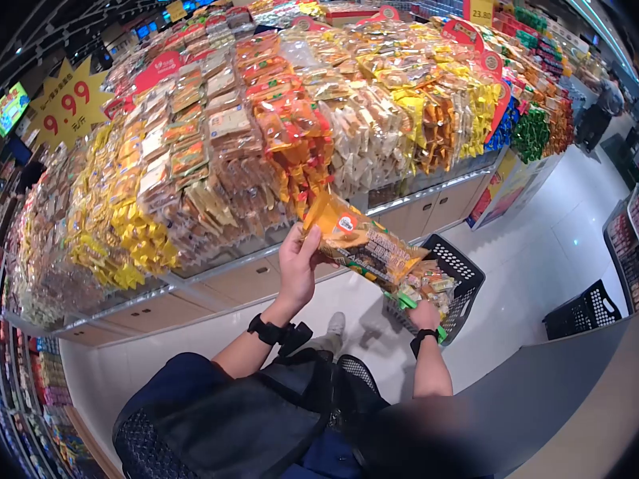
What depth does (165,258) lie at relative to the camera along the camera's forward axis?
0.776 meters

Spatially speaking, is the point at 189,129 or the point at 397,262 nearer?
the point at 397,262

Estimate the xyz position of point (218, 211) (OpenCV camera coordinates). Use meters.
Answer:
(-0.308, -0.087, 0.707)

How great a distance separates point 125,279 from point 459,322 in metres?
1.425

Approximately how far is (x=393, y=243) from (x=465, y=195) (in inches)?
46.91

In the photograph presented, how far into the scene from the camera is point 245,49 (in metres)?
0.779

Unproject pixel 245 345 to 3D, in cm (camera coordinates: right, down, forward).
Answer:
(-12.0, 17.3, 36.0)

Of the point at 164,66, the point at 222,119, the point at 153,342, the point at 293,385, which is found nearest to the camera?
the point at 293,385

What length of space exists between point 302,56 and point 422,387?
1.054m

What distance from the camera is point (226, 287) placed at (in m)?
1.126

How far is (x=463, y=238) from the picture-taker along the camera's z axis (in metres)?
1.566

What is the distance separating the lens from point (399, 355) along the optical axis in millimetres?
1290

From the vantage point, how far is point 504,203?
1330mm

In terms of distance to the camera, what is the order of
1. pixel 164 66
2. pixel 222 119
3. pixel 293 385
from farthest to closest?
pixel 164 66 > pixel 222 119 > pixel 293 385

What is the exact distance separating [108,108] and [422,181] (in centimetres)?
162.0

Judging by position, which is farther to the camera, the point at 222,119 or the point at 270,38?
the point at 270,38

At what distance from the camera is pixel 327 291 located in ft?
4.985

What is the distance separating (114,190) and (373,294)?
57.87 inches

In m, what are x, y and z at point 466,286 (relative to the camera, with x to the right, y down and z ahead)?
(0.780, 0.252, 1.125)

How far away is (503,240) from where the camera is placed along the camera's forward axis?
57.87 inches

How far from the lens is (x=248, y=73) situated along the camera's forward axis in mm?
716

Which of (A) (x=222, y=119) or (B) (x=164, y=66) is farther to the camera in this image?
(B) (x=164, y=66)

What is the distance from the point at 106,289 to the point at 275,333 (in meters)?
1.003
